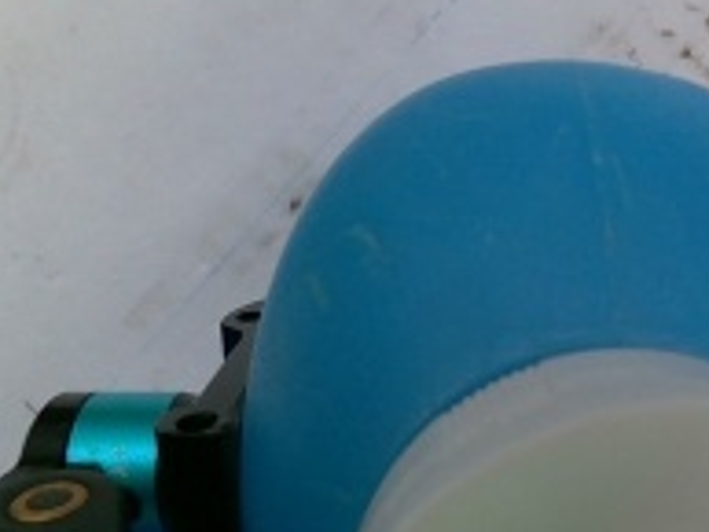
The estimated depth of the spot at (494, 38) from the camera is 21.4 centimetres.
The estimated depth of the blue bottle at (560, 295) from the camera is 8.4 centimetres.
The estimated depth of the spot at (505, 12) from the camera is 21.3 centimetres.
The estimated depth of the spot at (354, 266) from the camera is 9.5 centimetres.
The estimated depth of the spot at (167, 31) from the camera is 22.2 centimetres.
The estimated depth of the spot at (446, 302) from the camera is 8.7 centimetres.
